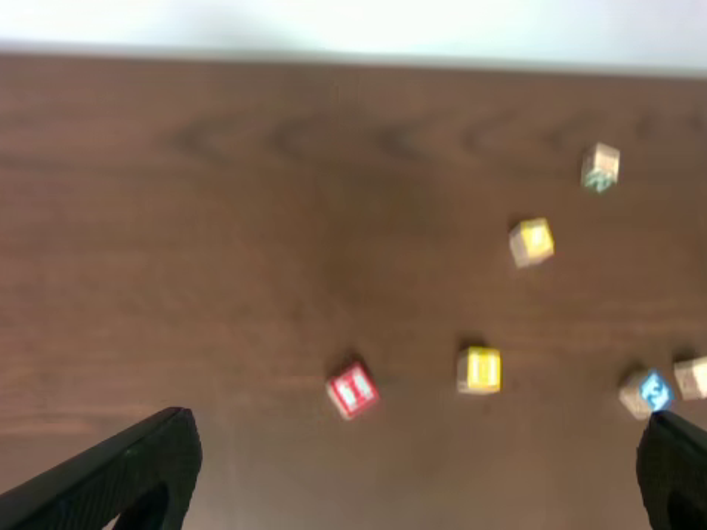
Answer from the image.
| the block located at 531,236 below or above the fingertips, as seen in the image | above |
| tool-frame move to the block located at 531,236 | 11.5 cm right, 11.2 cm down, 36.7 cm forward |
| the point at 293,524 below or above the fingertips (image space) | below |
